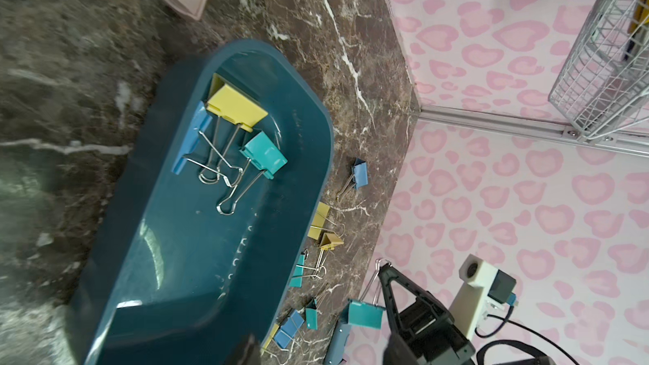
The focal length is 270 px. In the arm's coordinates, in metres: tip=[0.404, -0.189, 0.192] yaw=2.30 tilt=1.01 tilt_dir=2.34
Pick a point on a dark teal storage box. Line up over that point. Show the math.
Dark teal storage box: pixel (184, 281)
Going straight down, the gripper lands at: (104, 219)
Error right in the picture ≈ 0.044 m
Error up in the picture ≈ -0.087 m
Picture right, in the arm's axes = (cos(yaw), sin(yaw)) = (cos(2.30), sin(2.30)) = (-0.666, 0.746)
Picture up, in the arm's axes = (-sin(yaw), cos(yaw)) = (-0.746, -0.666)
Move = error right * picture right + error up * picture up = 0.044 * (-0.666, 0.746) + (-0.087) * (-0.746, -0.666) = (0.036, 0.091) m
Target = tip + move = (0.404, -0.189) + (0.036, 0.091) = (0.440, -0.098) m
Distance to move = sqrt(0.036^2 + 0.091^2) = 0.098 m
Lined up to begin with (within 0.02 m)? 0.098 >= 0.02, so no
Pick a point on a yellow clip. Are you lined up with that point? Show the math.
Yellow clip: pixel (230, 104)
Going straight down, the gripper lands at: (104, 219)
Error right in the picture ≈ 0.104 m
Error up in the picture ≈ 0.052 m
Picture right, in the arm's axes = (cos(yaw), sin(yaw)) = (cos(2.30), sin(2.30)) = (-0.666, 0.746)
Picture up, in the arm's axes = (-sin(yaw), cos(yaw)) = (-0.746, -0.666)
Move = error right * picture right + error up * picture up = 0.104 * (-0.666, 0.746) + 0.052 * (-0.746, -0.666) = (-0.108, 0.043) m
Target = tip + move = (0.404, -0.189) + (-0.108, 0.043) = (0.296, -0.146) m
Distance to move = sqrt((-0.108)^2 + 0.043^2) = 0.116 m
Lined up (within 0.02 m)? 0.116 >= 0.02, so no
